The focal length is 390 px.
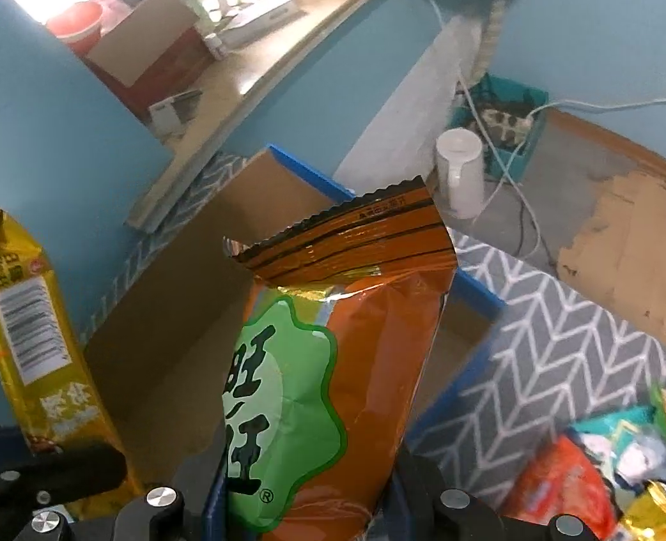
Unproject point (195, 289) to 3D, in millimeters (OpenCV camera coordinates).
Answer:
(-123, 15, 339)

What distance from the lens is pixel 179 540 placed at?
0.060 m

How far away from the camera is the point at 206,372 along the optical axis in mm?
357

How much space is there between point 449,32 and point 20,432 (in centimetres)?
119.9

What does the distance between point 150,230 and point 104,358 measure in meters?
0.201

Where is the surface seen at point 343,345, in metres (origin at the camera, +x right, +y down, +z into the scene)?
(0.002, 0.015, 0.080)

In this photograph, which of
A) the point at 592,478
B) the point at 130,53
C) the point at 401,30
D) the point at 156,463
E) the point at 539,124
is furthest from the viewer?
the point at 539,124

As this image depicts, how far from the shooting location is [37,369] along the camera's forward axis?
0.342 ft

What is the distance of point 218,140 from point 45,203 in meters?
0.233

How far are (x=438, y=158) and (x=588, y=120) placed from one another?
63.3cm

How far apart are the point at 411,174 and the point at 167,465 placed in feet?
3.159

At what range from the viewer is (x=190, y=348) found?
374 mm

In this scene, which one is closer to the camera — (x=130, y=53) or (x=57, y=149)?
(x=57, y=149)

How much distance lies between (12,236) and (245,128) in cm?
49.3

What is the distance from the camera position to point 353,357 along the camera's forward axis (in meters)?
0.080

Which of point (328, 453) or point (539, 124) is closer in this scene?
point (328, 453)

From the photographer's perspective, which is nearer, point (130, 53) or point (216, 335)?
point (216, 335)

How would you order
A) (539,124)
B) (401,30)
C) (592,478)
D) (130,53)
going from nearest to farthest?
(592,478) → (130,53) → (401,30) → (539,124)

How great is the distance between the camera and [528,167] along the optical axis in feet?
3.714

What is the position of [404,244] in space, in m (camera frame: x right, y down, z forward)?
(0.016, -0.006, 0.087)

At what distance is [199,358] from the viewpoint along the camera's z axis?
36.5 centimetres

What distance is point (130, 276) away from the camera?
0.455 meters

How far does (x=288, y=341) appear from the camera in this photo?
0.089 meters
